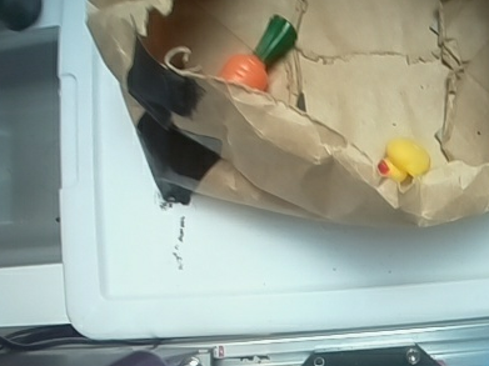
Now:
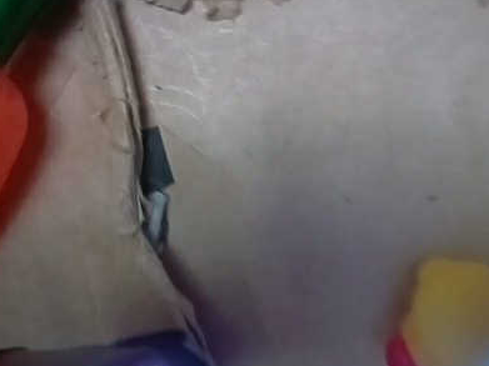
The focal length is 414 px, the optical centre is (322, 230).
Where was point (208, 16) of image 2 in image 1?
[323, 63]
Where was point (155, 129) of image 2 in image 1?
[302, 93]
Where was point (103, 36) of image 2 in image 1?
[290, 64]
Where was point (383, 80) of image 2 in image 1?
[377, 84]
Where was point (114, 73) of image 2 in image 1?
[292, 75]
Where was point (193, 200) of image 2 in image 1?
[311, 118]
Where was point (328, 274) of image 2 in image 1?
[356, 147]
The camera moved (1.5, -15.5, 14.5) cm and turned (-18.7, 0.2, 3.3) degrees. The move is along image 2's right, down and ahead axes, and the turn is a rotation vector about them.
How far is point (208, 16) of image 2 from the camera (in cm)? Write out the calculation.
Same point in image 1: (323, 63)
Lens distortion: too large to triangulate
Estimated depth ~ 8.6 cm
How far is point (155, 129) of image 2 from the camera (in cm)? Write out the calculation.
Same point in image 1: (302, 93)
Lens distortion: small
With the camera's turn undone = (302, 93) rotated by (18.7, -0.2, -3.3) degrees = (283, -80)
Disparity in y = -80 - 129 = -209 px
Pixels from centre = -80 - 230 = -310 px
Depth = (focal length * move down - pixels from centre * move ahead) / disparity = (414 * (-15.5) - (-310) * 14.5) / (-209) = (-6417 - (-4495)) / (-209) = -1922 / (-209) = 9.2 cm
